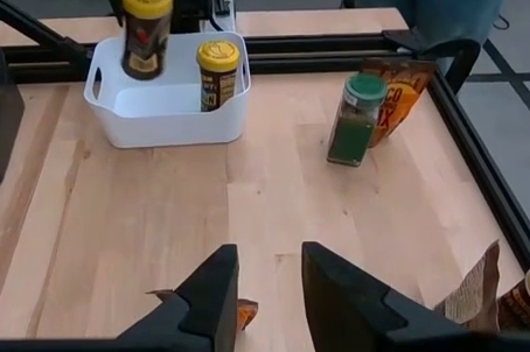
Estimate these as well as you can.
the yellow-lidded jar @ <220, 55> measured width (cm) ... 4.1
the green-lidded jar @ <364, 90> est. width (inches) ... 1.6
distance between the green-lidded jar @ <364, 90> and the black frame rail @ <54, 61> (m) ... 0.470
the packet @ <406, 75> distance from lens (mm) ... 413
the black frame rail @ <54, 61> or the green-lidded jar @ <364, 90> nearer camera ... green-lidded jar
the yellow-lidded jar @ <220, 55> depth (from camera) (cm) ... 42.9
